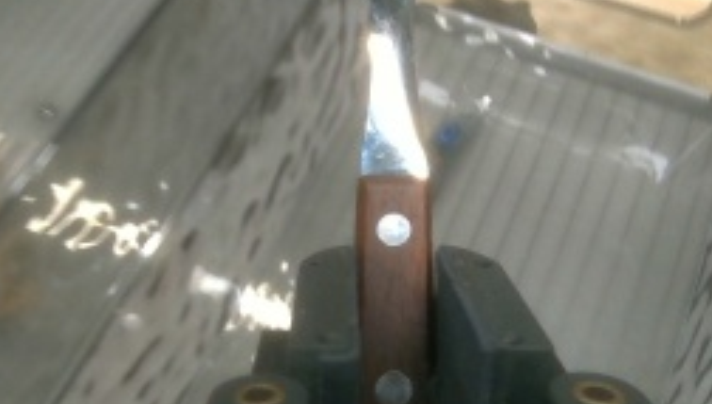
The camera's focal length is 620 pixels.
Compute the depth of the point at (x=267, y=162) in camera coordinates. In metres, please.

0.200

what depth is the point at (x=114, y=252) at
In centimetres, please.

21.4

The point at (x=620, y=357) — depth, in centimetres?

21.2

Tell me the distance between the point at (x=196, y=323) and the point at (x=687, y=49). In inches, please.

8.4

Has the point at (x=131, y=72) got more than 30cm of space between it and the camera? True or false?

false

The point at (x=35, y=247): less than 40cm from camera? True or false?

true

